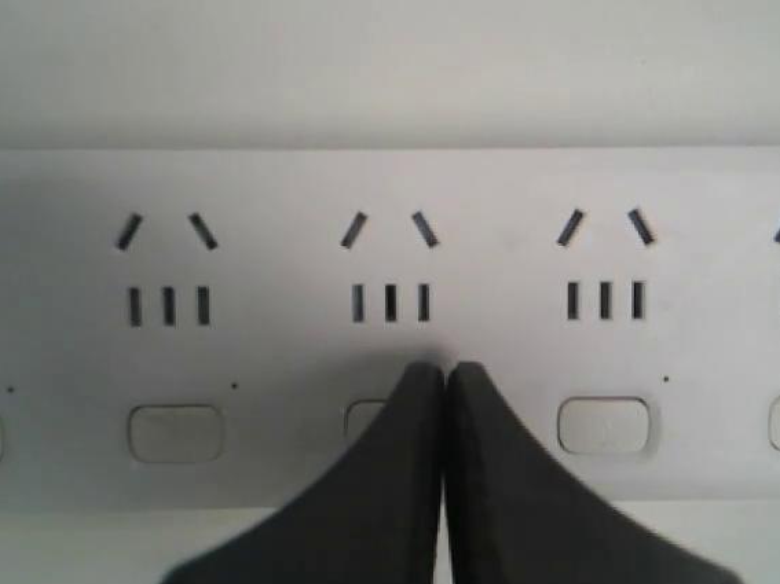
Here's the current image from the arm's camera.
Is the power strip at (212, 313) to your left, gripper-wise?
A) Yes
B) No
A)
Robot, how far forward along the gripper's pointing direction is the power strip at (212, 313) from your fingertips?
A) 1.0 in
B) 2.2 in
A)
